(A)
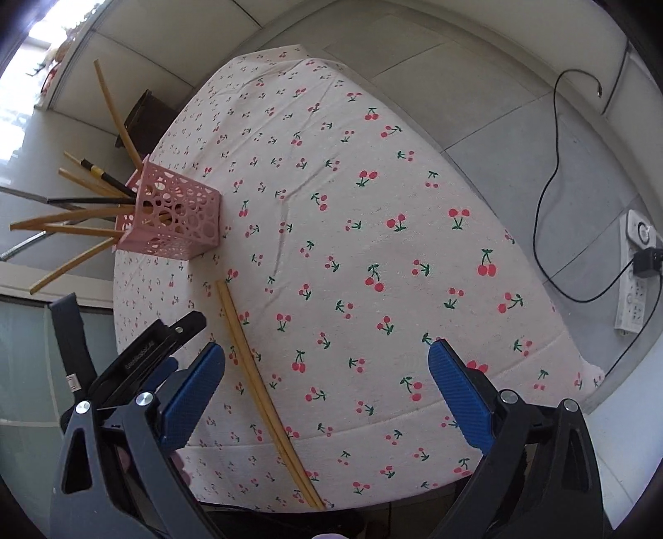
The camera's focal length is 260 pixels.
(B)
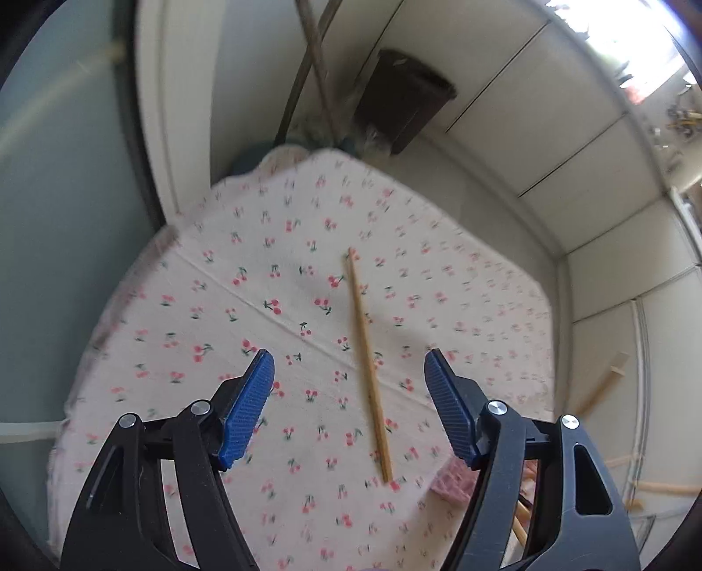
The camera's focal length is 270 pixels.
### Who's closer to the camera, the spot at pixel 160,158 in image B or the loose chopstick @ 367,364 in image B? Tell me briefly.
The spot at pixel 160,158 in image B is the nearer one.

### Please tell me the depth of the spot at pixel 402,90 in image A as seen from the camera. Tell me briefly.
Roughly 45.9 centimeters.

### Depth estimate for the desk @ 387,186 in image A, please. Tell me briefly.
Somewhere near 17.5 centimeters.

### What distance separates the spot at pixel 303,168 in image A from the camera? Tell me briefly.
About 21.2 centimeters from the camera.

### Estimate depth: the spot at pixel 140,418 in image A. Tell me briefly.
Depth: 5.3 centimeters.

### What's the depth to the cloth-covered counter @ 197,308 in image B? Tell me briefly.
21.8 centimeters, roughly.

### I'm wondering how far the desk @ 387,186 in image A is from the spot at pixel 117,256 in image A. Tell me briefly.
~59.1 centimeters

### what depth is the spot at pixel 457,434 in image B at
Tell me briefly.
The camera is 7.2 centimeters from the spot at pixel 457,434 in image B.

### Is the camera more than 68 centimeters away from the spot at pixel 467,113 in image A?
nope

